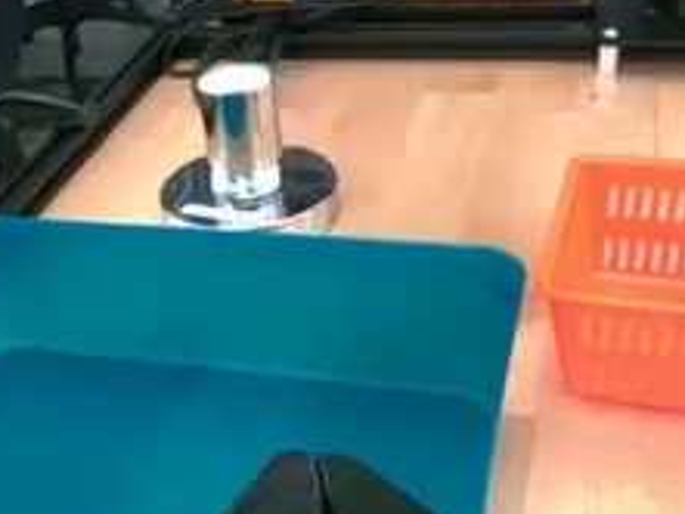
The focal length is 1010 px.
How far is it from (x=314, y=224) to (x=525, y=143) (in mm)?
151

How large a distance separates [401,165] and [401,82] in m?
0.120

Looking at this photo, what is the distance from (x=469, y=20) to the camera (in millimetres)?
746

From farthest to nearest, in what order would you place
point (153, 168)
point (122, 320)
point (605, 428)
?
point (153, 168)
point (122, 320)
point (605, 428)

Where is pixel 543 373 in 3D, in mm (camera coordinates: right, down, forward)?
(82, 49, 429)

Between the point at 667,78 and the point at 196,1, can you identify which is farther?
the point at 196,1

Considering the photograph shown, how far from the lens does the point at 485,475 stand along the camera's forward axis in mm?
369

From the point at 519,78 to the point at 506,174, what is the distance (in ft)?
0.426

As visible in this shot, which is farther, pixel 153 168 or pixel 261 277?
pixel 153 168

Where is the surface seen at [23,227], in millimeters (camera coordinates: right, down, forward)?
(-140, -13, 427)

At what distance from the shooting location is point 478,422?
0.401 m

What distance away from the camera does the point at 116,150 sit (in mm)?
631

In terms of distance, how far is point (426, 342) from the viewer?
40.9 cm

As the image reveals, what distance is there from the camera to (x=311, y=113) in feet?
2.177

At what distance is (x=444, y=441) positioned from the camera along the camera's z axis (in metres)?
0.393

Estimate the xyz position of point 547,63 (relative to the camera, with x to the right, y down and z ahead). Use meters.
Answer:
(0.134, -0.128, 0.705)

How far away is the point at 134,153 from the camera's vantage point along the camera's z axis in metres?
0.628

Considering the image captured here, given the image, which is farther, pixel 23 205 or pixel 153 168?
pixel 153 168

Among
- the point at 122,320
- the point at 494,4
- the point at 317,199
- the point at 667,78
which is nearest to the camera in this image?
the point at 122,320

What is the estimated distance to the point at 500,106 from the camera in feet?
2.144

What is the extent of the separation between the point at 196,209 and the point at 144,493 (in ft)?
0.633

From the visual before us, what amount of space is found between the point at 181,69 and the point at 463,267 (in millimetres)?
408

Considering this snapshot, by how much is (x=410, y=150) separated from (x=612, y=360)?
248 millimetres
